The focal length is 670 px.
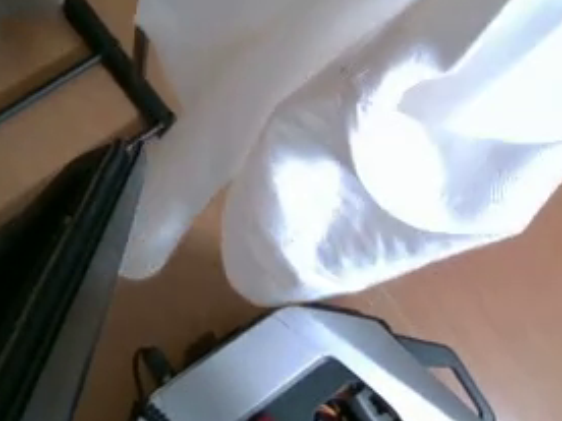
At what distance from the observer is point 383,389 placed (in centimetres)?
99.5

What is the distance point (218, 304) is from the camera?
1.199 meters

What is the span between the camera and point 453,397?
1.043 meters

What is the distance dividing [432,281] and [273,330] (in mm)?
457

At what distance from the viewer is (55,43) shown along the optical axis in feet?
3.944

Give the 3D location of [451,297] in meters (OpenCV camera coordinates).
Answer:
(0.335, 0.172, 1.303)

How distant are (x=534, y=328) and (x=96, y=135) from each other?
3.063 feet

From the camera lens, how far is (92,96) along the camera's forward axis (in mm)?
1203

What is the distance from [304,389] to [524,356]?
58.5 centimetres

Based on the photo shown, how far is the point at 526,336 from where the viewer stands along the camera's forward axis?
1333 millimetres

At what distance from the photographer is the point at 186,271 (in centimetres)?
119.4

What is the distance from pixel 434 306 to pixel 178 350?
0.493 m

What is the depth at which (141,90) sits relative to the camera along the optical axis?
1.189 meters

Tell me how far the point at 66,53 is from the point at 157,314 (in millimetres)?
488

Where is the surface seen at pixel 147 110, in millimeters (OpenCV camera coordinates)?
(-235, -179, 1199)

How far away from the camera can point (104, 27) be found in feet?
3.964

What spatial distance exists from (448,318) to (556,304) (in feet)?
0.842

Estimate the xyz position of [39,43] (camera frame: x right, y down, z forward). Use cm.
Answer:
(-42.3, -29.5, 119.5)
